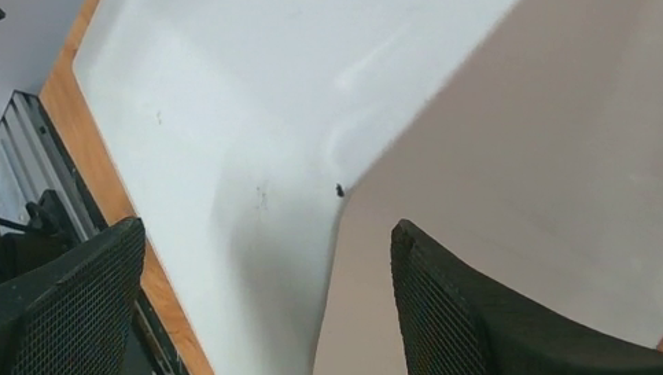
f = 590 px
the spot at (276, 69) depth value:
19cm.
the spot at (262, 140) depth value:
18cm.
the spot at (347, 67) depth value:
17cm.
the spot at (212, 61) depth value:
21cm.
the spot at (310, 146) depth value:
16cm.
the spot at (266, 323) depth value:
17cm.
